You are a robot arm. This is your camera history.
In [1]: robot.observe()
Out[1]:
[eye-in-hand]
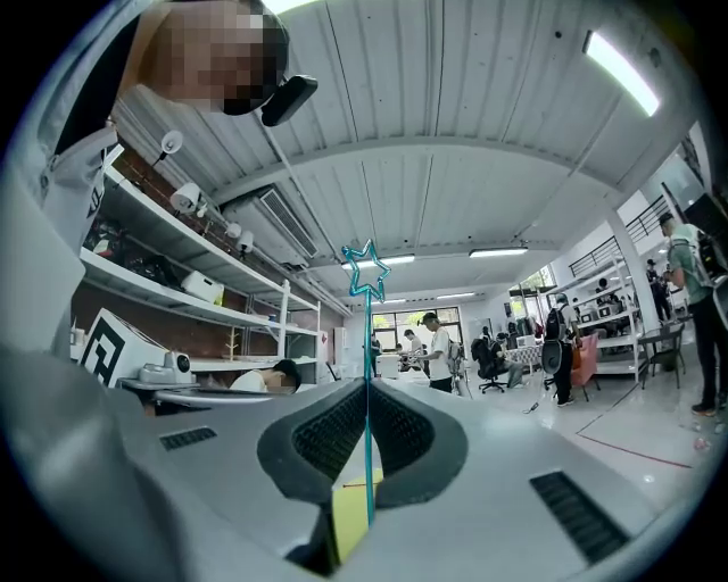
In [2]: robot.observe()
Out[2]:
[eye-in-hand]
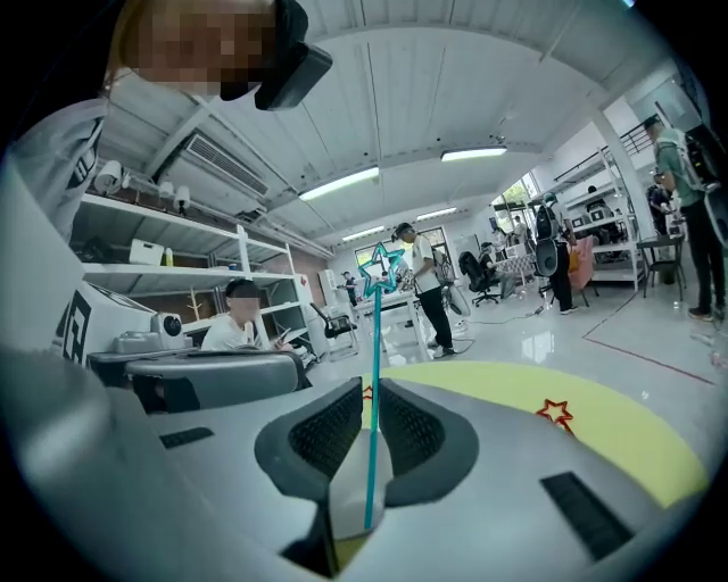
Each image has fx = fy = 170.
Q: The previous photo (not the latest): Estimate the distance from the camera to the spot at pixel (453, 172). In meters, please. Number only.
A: 1.6
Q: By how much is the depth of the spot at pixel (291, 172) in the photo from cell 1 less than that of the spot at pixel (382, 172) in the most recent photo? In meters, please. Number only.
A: 1.1
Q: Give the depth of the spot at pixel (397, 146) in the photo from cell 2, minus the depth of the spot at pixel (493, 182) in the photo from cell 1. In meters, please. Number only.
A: 0.5
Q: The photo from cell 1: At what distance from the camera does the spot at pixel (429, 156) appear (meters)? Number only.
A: 1.5
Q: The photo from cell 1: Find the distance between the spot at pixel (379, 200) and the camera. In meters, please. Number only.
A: 2.1
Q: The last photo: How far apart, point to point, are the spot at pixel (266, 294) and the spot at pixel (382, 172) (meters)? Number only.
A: 2.9
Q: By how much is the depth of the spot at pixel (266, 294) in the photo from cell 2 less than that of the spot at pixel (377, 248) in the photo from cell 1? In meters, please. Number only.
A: 0.5
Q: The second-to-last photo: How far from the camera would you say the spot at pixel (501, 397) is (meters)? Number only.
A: 2.5
